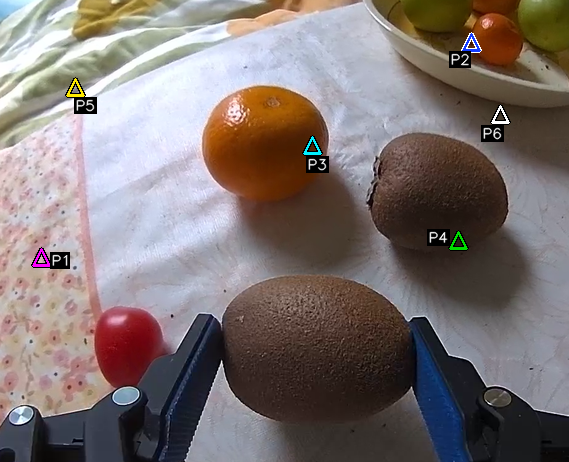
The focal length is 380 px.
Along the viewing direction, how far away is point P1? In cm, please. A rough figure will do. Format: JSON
{"value_cm": 19}
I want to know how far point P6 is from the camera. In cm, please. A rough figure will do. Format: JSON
{"value_cm": 20}
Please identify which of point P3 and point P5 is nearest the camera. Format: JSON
{"value": "point P3"}
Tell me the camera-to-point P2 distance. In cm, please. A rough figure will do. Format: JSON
{"value_cm": 23}
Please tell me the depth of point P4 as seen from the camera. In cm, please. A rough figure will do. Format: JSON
{"value_cm": 14}
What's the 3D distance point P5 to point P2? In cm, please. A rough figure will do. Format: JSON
{"value_cm": 65}
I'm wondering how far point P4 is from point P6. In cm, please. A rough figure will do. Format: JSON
{"value_cm": 11}
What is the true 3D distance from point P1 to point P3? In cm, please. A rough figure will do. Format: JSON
{"value_cm": 16}
